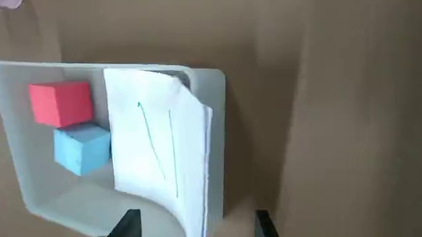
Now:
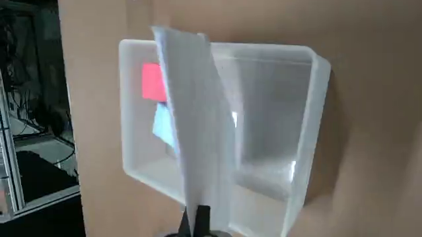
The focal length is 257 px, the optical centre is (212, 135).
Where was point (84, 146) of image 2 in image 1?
out of view
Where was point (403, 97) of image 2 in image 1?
[292, 102]
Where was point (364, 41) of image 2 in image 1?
[251, 49]
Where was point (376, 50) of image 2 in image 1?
[262, 58]
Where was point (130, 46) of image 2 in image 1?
[6, 68]
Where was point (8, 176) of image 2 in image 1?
out of view
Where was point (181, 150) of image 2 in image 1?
moved
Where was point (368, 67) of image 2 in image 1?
[258, 75]
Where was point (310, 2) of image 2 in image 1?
[195, 11]
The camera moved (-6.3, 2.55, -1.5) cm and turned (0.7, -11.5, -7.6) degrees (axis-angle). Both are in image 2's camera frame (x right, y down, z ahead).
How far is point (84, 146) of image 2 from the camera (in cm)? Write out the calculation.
Same point in image 1: out of view, so can't triangulate
Estimated depth ≈ 79.1 cm
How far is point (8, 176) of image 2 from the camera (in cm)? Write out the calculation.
Same point in image 1: out of view, so can't triangulate
Estimated depth ≈ 116.7 cm
